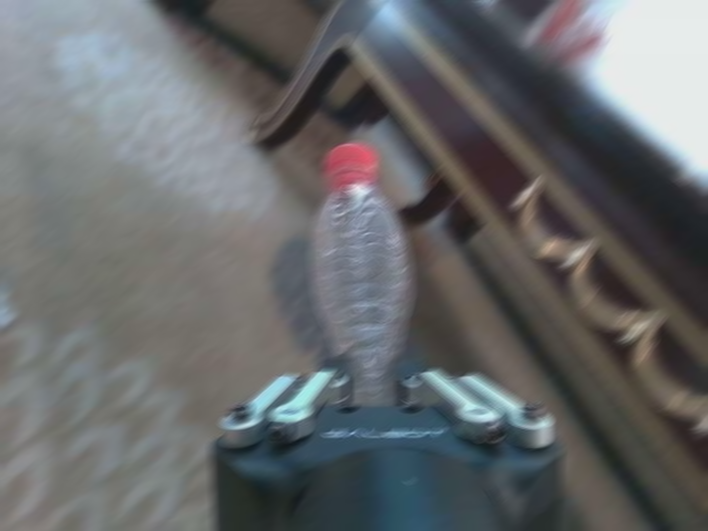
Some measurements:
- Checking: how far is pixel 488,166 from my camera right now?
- 643 millimeters.
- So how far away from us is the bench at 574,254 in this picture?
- 541 millimeters.
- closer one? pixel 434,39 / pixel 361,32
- Pixel 434,39.
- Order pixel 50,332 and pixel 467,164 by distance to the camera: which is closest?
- Pixel 50,332.
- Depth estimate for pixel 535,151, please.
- 586 millimeters.
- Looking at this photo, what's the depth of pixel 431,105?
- 728 millimeters.
